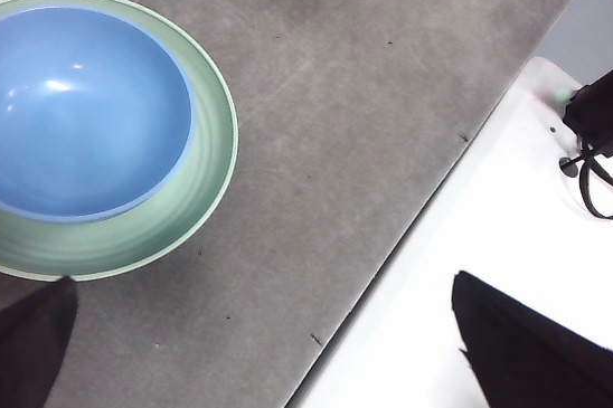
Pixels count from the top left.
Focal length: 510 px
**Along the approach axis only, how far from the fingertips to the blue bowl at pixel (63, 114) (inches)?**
8.5 in

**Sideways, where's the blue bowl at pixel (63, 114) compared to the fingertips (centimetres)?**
13.3 cm to the left

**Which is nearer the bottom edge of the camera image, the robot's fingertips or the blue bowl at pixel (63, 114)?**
the robot's fingertips

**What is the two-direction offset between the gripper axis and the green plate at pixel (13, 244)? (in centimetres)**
15.0 cm to the left; 7.7 cm down

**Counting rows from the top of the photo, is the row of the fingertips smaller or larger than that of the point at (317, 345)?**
smaller

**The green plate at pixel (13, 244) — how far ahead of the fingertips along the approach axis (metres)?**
0.160 m

